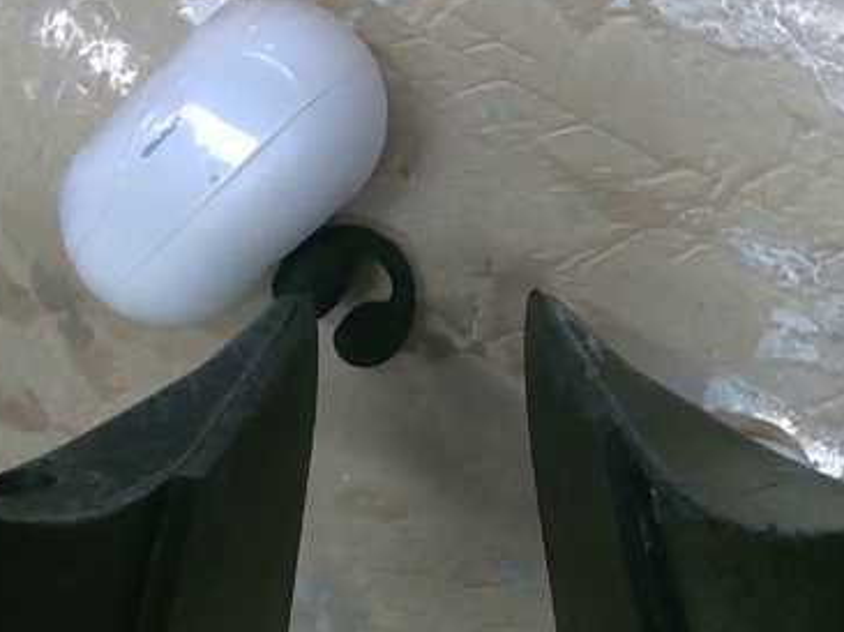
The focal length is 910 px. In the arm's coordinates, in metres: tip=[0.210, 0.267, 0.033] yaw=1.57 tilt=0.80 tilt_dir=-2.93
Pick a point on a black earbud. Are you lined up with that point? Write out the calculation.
Black earbud: at (328, 259)
Where the gripper would land if lowered straight down: (443, 289)
Error right in the image ≈ -0.020 m
Error up in the image ≈ 0.006 m
Image right, in the arm's axes = (cos(yaw), sin(yaw)) = (cos(1.57), sin(1.57)) = (0.001, 1.000)
Image up, in the arm's axes = (-sin(yaw), cos(yaw)) = (-1.000, 0.001)
Move = error right × image right + error up × image up = -0.020 × (0.001, 1.000) + 0.006 × (-1.000, 0.001) = (-0.006, -0.020) m
Goal = tip + move = (0.210, 0.267) + (-0.006, -0.020) = (0.204, 0.247) m
Length of the move = √((-0.006)² + (-0.020)²) = 0.021 m
Lined up (within 0.02 m)? 0.021 ≥ 0.02, so no
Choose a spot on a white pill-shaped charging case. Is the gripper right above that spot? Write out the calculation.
White pill-shaped charging case: at (257, 128)
Where the gripper would land if lowered straight down: (443, 289)
Error right in the image ≈ -0.026 m
Error up in the image ≈ 0.030 m
Image right, in the arm's axes = (cos(yaw), sin(yaw)) = (cos(1.57), sin(1.57)) = (0.001, 1.000)
Image up, in the arm's axes = (-sin(yaw), cos(yaw)) = (-1.000, 0.001)
Move = error right × image right + error up × image up = -0.026 × (0.001, 1.000) + 0.030 × (-1.000, 0.001) = (-0.030, -0.026) m
Goal = tip + move = (0.210, 0.267) + (-0.030, -0.026) = (0.180, 0.241) m
Length of the move = √((-0.030)² + (-0.026)²) = 0.040 m
Lined up (within 0.02 m)? 0.040 ≥ 0.02, so no
